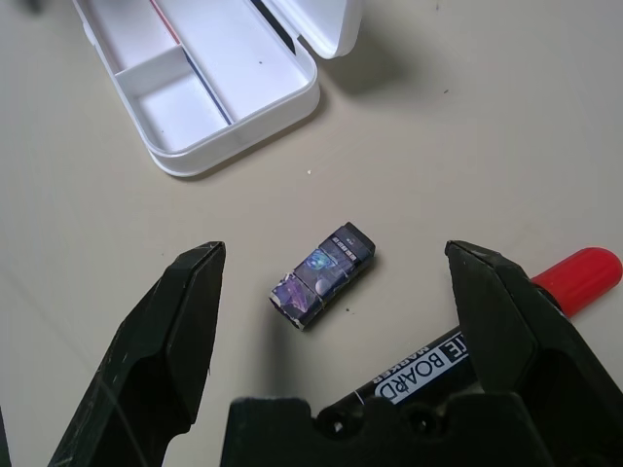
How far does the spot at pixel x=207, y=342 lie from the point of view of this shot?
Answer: 4.1 inches
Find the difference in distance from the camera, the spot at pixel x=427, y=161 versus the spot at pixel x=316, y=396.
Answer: 1.2 inches
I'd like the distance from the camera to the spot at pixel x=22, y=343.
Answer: 6.0 inches
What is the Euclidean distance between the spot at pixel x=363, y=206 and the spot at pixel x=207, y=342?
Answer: 3.5 inches
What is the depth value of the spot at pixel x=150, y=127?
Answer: 7.3 inches
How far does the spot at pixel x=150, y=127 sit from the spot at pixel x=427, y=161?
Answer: 5.2 inches
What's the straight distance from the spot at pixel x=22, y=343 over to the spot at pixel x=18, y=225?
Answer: 2.2 inches
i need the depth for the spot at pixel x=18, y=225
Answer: 6.8 inches
